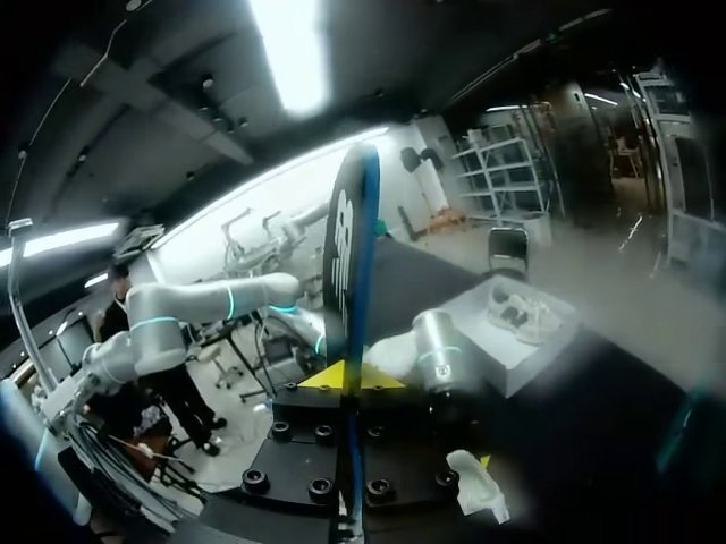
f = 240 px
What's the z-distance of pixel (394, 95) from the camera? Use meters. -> 4.0 meters
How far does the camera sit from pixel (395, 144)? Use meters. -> 4.4 meters
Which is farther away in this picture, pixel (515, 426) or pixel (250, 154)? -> Pixel (250, 154)
